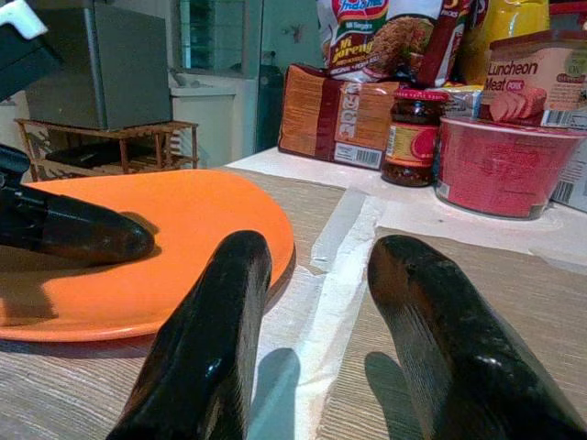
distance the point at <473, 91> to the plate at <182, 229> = 375 millimeters.
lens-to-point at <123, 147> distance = 1317 millimeters.
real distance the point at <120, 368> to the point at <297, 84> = 448 millimeters.
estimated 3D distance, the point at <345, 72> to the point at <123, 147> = 1071 millimeters.
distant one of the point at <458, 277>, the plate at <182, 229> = The plate at <182, 229>.
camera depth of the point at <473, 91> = 435 millimeters.
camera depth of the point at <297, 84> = 513 millimeters.
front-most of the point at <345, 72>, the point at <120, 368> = The point at <120, 368>.
